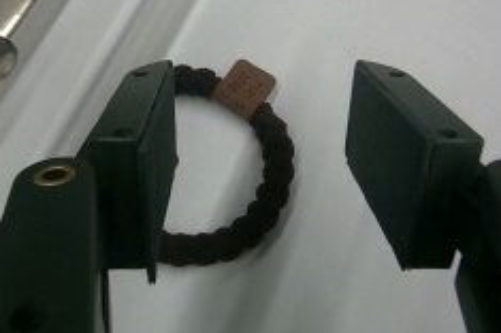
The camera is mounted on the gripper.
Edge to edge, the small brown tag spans 1.4cm.
